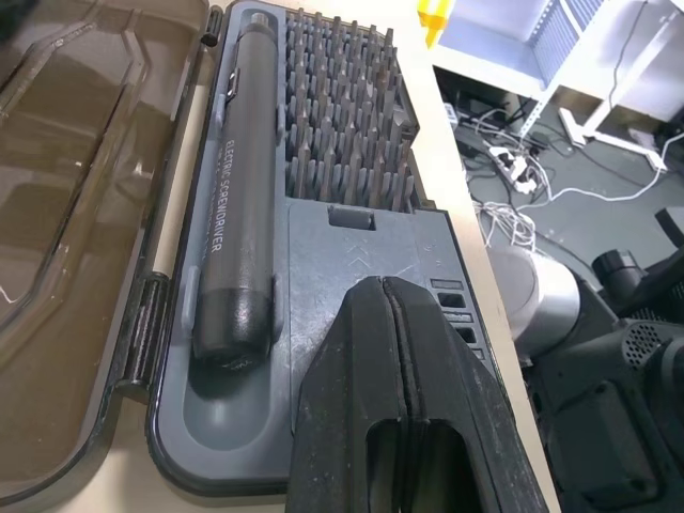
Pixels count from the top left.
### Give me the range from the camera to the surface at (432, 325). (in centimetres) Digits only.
7.3

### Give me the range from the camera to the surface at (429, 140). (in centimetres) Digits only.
19.1

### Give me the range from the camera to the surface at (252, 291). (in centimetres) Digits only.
9.3

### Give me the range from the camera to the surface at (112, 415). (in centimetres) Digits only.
8.8

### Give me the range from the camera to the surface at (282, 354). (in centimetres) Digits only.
9.5

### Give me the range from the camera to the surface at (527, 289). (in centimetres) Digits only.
29.6

